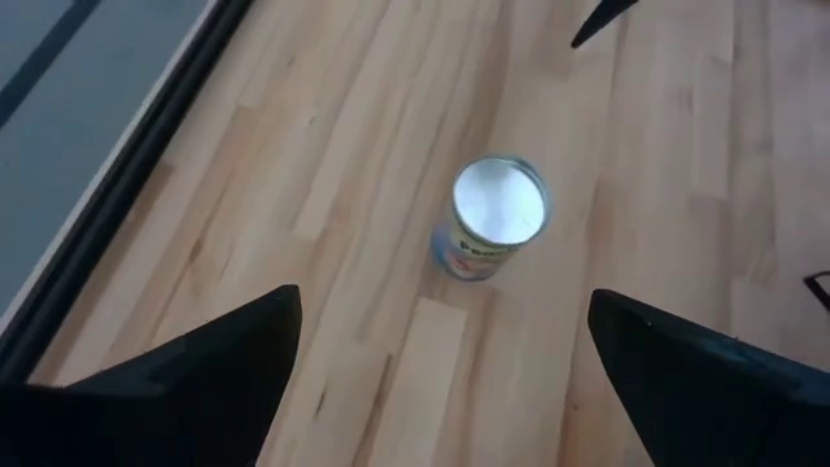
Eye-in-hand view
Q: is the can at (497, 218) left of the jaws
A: no
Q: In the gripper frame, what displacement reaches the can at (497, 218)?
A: 42 mm to the right, 28 mm down, 170 mm forward
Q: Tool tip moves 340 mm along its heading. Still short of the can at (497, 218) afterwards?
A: no
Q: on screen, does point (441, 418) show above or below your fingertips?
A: below
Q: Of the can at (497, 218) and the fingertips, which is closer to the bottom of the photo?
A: the fingertips
